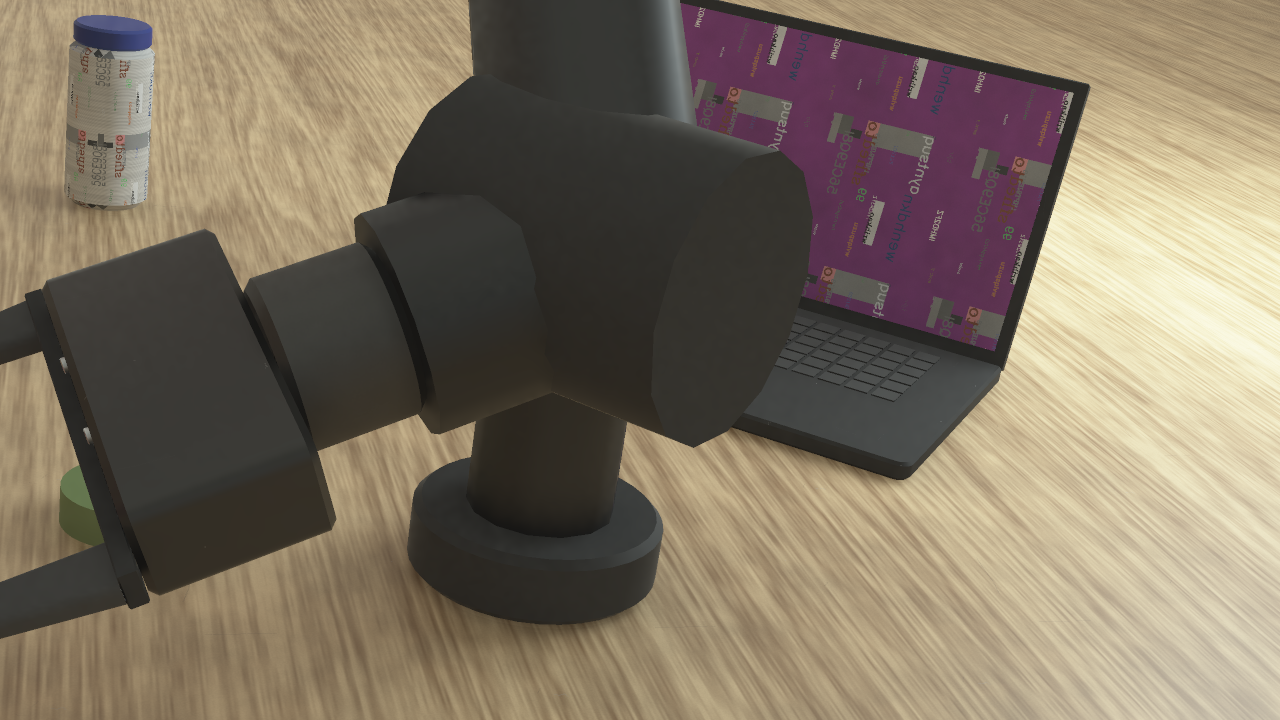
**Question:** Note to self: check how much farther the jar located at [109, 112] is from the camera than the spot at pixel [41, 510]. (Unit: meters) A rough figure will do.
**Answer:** 0.4 m

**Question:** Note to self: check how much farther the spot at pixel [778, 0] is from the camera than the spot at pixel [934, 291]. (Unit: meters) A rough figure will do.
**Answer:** 1.5 m

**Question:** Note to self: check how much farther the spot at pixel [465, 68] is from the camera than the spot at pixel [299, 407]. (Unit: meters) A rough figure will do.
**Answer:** 1.5 m

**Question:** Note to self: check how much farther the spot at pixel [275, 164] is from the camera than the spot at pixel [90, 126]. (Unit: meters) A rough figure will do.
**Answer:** 0.2 m

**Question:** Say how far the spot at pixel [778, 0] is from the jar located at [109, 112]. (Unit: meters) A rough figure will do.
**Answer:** 1.7 m

